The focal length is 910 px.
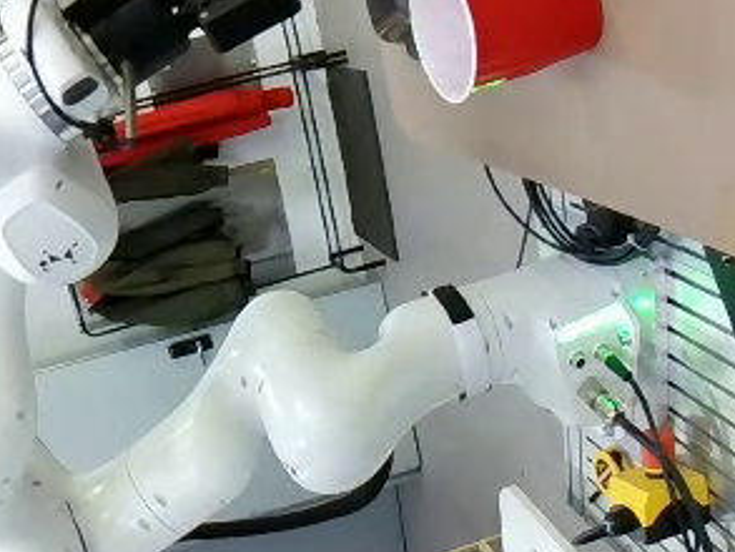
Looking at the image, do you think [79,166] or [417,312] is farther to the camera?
[417,312]

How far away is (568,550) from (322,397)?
0.460 meters

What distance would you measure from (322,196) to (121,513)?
303.0cm

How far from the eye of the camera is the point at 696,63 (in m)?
0.513

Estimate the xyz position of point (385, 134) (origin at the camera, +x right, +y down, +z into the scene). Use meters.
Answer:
(0.075, -0.551, 3.513)

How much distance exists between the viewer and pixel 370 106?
11.543 feet

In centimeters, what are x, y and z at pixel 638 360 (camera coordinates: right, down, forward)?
(27.6, 8.1, 89.3)

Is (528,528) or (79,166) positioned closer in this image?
(79,166)

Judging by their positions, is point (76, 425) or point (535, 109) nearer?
point (535, 109)

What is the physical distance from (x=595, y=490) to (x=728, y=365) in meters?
0.328

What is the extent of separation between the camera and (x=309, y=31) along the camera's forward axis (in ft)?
11.755

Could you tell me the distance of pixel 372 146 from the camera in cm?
361.3

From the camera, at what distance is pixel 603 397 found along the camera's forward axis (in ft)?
2.955

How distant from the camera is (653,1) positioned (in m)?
0.532

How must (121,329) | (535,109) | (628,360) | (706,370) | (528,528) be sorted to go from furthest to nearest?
(121,329) > (528,528) > (628,360) > (706,370) > (535,109)

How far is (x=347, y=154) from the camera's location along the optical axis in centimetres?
370.3

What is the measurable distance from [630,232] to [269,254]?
2.999 metres

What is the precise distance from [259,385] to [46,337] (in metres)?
3.172

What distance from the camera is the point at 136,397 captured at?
3.871 meters

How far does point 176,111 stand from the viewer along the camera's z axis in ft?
11.016

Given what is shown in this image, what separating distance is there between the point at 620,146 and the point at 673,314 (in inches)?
11.36

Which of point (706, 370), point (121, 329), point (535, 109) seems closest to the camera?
point (535, 109)

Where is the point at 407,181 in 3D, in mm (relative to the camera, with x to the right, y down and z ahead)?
(153, -350, 3368)
